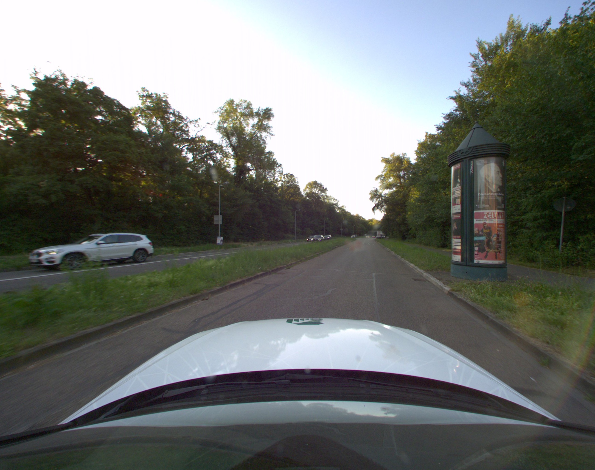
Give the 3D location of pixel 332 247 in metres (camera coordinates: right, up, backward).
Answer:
(3.43, -1.57, -24.83)

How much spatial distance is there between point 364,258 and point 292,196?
50.8 meters

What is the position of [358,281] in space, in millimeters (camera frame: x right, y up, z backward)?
(1927, -1611, -7588)

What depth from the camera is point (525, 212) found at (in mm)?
11609

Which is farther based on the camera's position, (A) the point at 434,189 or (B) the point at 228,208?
(B) the point at 228,208

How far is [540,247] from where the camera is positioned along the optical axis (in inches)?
410

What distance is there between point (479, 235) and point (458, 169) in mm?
2349

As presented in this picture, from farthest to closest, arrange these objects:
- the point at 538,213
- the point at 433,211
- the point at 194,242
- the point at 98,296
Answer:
the point at 194,242
the point at 433,211
the point at 538,213
the point at 98,296

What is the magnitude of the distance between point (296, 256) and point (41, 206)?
18690 millimetres

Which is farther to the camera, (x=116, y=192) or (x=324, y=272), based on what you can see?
(x=116, y=192)

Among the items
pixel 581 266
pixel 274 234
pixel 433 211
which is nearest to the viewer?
pixel 581 266

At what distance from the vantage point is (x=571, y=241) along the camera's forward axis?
9.46 metres

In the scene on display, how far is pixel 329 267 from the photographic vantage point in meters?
10.8

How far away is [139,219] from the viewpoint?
70.5 ft

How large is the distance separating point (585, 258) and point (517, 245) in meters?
3.63

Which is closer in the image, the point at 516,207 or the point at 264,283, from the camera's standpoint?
the point at 264,283

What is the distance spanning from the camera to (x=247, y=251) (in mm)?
11250

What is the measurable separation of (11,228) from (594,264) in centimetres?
3244

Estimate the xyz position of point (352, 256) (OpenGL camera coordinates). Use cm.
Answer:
(378, -165, -1642)

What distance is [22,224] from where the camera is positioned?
54.0ft

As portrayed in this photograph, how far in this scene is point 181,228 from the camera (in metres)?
23.9

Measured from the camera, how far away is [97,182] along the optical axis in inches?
620

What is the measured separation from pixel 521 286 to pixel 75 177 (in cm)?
2353
